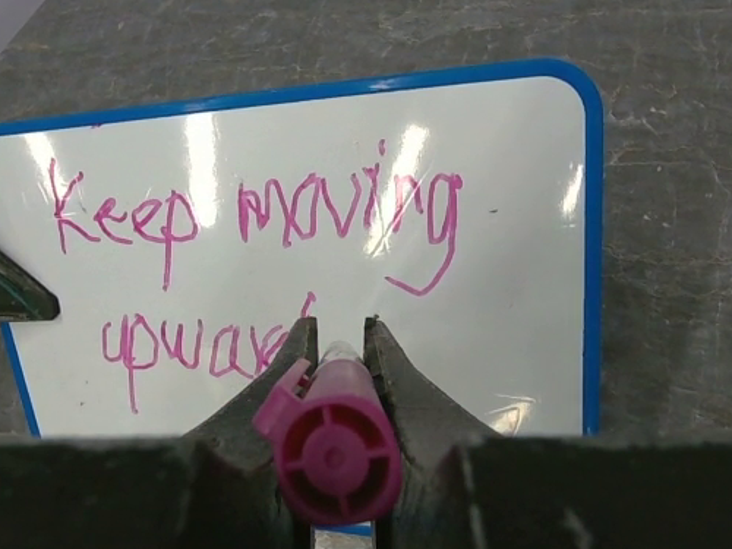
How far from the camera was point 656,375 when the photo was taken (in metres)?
0.290

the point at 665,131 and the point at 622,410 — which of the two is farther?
the point at 665,131

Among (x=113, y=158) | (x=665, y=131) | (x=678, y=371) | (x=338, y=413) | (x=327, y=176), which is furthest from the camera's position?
(x=665, y=131)

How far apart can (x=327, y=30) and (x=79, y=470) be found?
0.482 metres

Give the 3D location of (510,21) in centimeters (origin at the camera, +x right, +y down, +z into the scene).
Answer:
(10.4, -18.3, 41.1)

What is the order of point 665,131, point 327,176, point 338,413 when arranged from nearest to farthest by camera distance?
point 338,413, point 327,176, point 665,131

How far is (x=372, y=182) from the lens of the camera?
0.232m

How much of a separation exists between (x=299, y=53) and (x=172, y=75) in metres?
0.125

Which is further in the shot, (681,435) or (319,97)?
(681,435)

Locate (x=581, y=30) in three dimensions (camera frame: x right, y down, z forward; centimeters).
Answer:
(14.7, -16.7, 38.9)

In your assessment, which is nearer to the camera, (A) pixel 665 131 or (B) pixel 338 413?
(B) pixel 338 413

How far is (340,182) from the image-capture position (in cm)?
23.5

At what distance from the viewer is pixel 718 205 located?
315 millimetres

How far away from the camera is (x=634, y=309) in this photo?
30.6 centimetres

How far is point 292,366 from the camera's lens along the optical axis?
0.360ft

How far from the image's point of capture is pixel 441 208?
0.228 m

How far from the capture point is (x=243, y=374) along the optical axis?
27.4 centimetres

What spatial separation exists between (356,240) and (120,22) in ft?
1.542

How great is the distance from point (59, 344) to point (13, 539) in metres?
0.304

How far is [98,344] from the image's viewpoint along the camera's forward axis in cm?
29.1

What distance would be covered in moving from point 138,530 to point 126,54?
0.595 m

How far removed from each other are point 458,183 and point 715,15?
266 mm

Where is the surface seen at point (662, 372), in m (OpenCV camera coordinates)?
(0.148, 0.049, 0.290)
